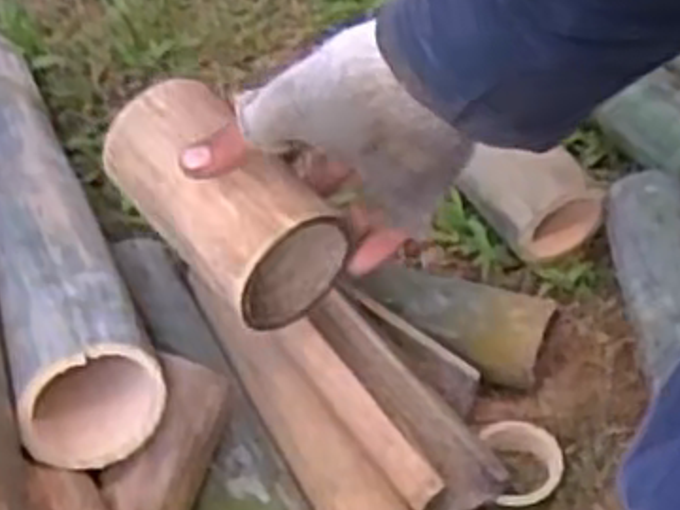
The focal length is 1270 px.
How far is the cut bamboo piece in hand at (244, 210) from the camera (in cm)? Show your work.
Edges: (125, 104), (322, 299)
True size ~ 15.2 cm
Apparent size = sqrt((322 - 125)**2 + (299 - 104)**2) = 277 px
Depth = focal length * true size / apparent size = 1270 * 15.2 / 277 = 69.7 cm
